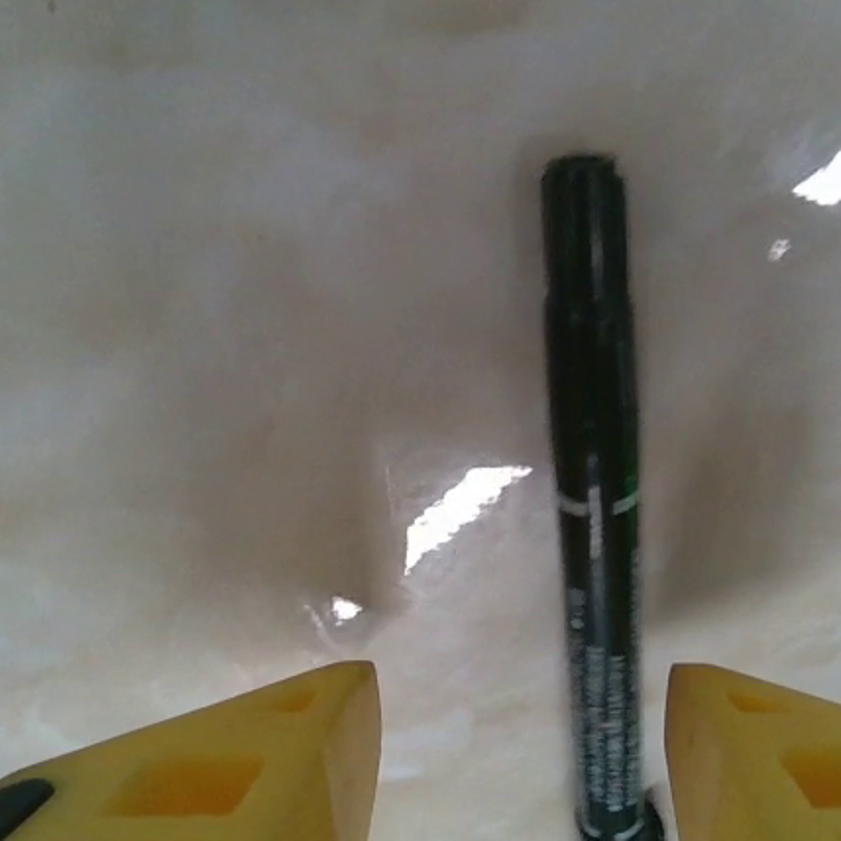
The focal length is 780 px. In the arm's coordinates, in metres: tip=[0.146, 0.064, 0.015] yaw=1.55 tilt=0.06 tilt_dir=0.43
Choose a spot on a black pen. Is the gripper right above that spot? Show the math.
Black pen: pixel (594, 519)
Spot straight below the gripper: (521, 635)
Error right in the picture ≈ 0.008 m
Error up in the picture ≈ 0.024 m
Picture right, in the arm's axes = (cos(yaw), sin(yaw)) = (cos(1.55), sin(1.55)) = (0.021, 1.000)
Picture up, in the arm's axes = (-sin(yaw), cos(yaw)) = (-1.000, 0.021)
Move = error right × picture right + error up × picture up = 0.008 × (0.021, 1.000) + 0.024 × (-1.000, 0.021) = (-0.024, 0.009) m
Goal = tip + move = (0.146, 0.064) + (-0.024, 0.009) = (0.122, 0.073) m
Length of the move = √((-0.024)² + 0.009²) = 0.026 m
Lined up (within 0.02 m)? 0.026 ≥ 0.02, so no
